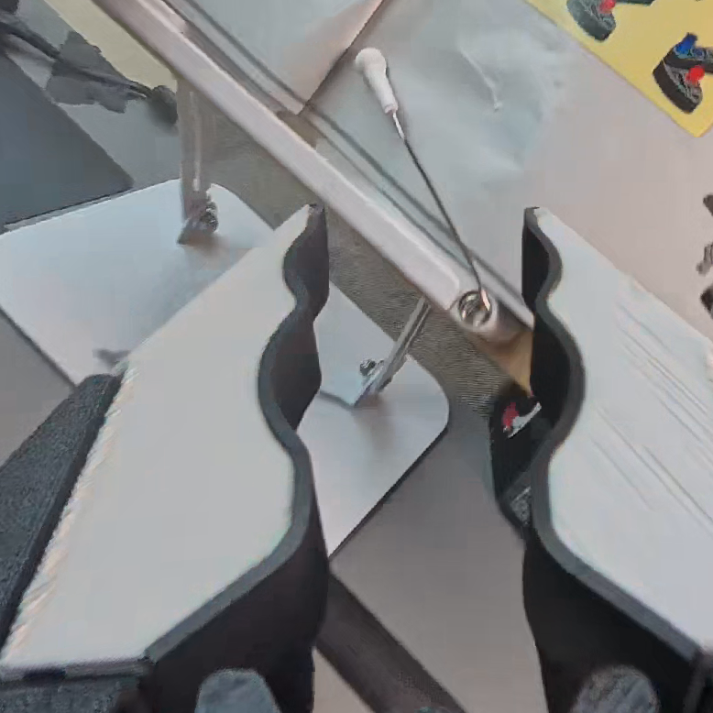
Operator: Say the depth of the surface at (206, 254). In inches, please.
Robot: 17.0 inches.
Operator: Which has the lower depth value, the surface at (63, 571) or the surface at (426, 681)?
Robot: The surface at (63, 571).
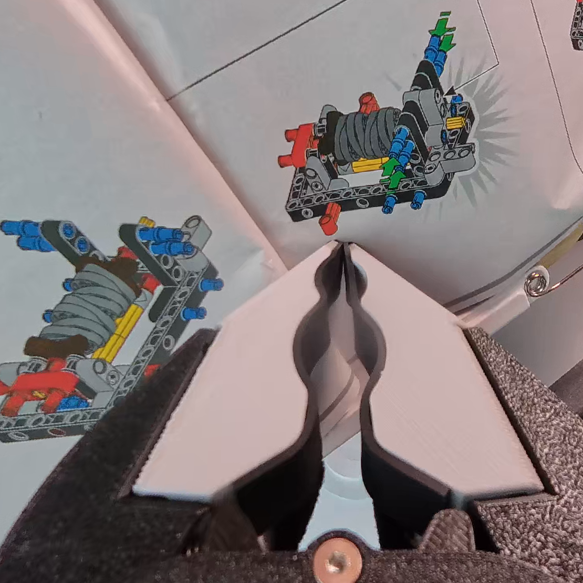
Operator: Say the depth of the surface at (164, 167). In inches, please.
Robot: 4.8 inches.
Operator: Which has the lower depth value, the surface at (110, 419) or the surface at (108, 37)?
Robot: The surface at (110, 419).
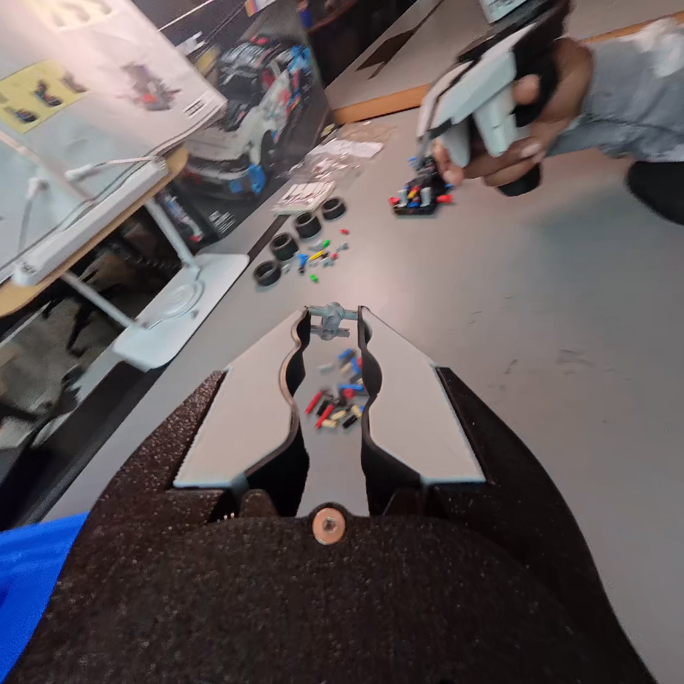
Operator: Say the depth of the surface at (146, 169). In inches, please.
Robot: 13.6 inches.
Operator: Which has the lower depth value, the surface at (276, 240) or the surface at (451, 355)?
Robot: The surface at (451, 355).
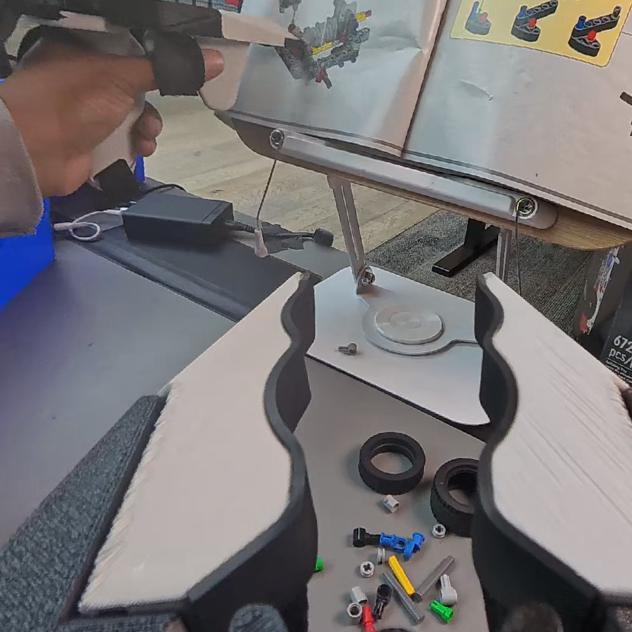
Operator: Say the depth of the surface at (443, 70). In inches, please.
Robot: 12.9 inches.
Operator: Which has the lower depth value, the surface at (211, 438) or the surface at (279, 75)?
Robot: The surface at (211, 438).
